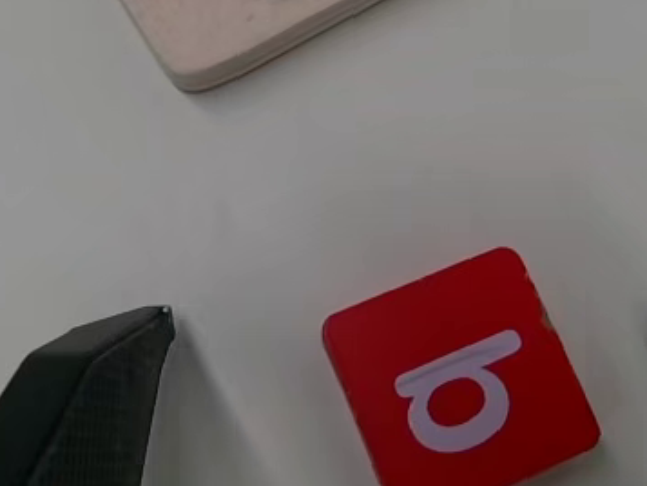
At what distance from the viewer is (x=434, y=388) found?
3.72 inches

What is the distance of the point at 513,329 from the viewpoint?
9.6cm

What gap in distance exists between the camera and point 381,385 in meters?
0.095

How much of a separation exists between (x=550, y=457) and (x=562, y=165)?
46 mm

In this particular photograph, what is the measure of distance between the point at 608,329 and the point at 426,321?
31mm

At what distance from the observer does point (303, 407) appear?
4.14 inches

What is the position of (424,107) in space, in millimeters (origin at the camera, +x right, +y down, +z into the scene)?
(17, -22, 117)

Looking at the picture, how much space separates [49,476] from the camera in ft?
0.208

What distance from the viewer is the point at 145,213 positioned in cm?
11.5

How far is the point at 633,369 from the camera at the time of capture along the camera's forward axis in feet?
0.343

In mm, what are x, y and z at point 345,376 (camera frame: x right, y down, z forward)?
(3, 18, 96)

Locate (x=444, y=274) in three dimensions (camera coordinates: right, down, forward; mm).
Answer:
(17, 4, 98)

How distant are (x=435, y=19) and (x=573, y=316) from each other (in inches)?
2.12

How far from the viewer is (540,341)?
0.096 metres

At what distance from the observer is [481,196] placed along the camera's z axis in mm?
112

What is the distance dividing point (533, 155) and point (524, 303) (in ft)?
0.094

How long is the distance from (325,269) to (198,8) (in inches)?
1.83

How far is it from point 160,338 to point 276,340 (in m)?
0.021
